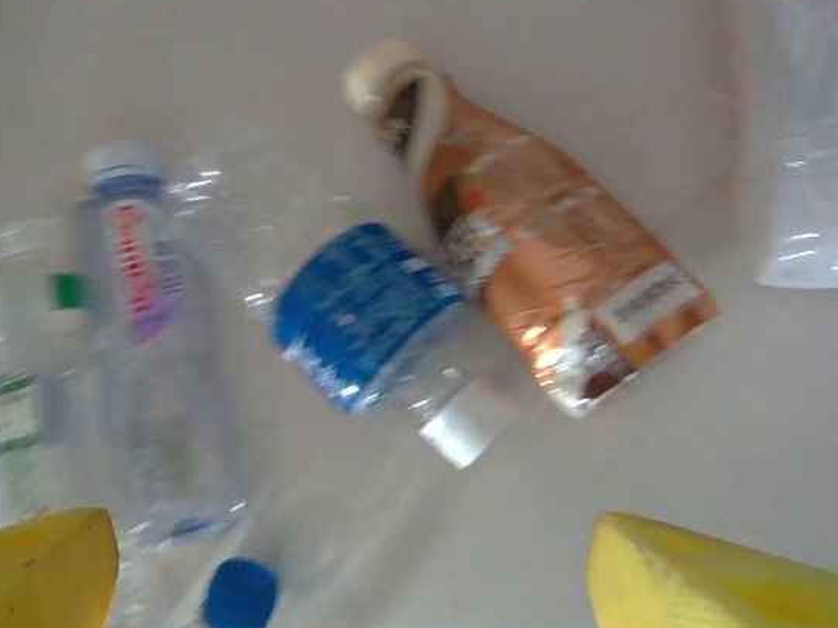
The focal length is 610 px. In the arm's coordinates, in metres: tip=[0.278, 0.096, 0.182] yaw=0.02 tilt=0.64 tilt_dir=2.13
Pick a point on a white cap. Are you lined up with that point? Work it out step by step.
White cap: pixel (481, 410)
Spot straight below the gripper: (477, 445)
Gap right in the picture ≈ 0.001 m
Gap up in the picture ≈ 0.012 m
Picture right, in the arm's axes = (cos(yaw), sin(yaw)) = (cos(0.02), sin(0.02)) = (1.000, 0.020)
Picture up, in the arm's axes = (-sin(yaw), cos(yaw)) = (-0.020, 1.000)
Move = gap right × picture right + gap up × picture up = 0.001 × (1.000, 0.020) + 0.012 × (-0.020, 1.000) = (0.001, 0.012) m
New position = tip + move = (0.278, 0.096) + (0.001, 0.012) = (0.279, 0.108) m
Distance to move = √(0.001² + 0.012²) = 0.012 m
Lined up (within 0.02 m)? 0.012 < 0.02, so yes
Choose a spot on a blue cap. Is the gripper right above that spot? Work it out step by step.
Blue cap: pixel (242, 594)
Spot straight below the gripper: (477, 445)
Gap right in the picture ≈ -0.098 m
Gap up in the picture ≈ -0.068 m
Picture right, in the arm's axes = (cos(yaw), sin(yaw)) = (cos(0.02), sin(0.02)) = (1.000, 0.020)
Picture up, in the arm's axes = (-sin(yaw), cos(yaw)) = (-0.020, 1.000)
Move = gap right × picture right + gap up × picture up = -0.098 × (1.000, 0.020) + (-0.068) × (-0.020, 1.000) = (-0.097, -0.070) m
New position = tip + move = (0.278, 0.096) + (-0.097, -0.070) = (0.181, 0.026) m
Distance to move = √((-0.097)² + (-0.070)²) = 0.120 m
Lined up (within 0.02 m)? 0.120 ≥ 0.02, so no
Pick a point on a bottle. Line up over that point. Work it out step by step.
Bottle: pixel (167, 393)
Spot straight below the gripper: (477, 445)
Gap right in the picture ≈ -0.129 m
Gap up in the picture ≈ 0.015 m
Picture right, in the arm's axes = (cos(yaw), sin(yaw)) = (cos(0.02), sin(0.02)) = (1.000, 0.020)
Picture up, in the arm's axes = (-sin(yaw), cos(yaw)) = (-0.020, 1.000)
Move = gap right × picture right + gap up × picture up = -0.129 × (1.000, 0.020) + 0.015 × (-0.020, 1.000) = (-0.129, 0.012) m
New position = tip + move = (0.278, 0.096) + (-0.129, 0.012) = (0.149, 0.108) m
Distance to move = √((-0.129)² + 0.012²) = 0.130 m
Already lined up (within 0.02 m)? 0.130 ≥ 0.02, so no
